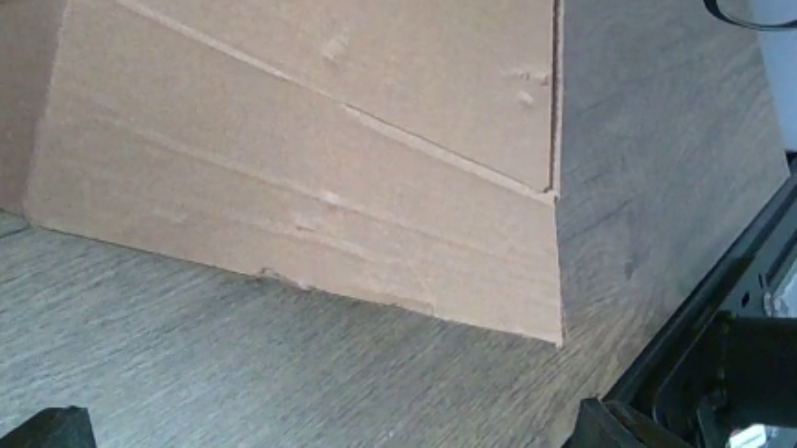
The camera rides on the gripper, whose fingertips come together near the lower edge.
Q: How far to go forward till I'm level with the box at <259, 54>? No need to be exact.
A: About 10 cm.
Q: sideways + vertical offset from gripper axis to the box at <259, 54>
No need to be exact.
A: 2 cm to the left, 3 cm up.
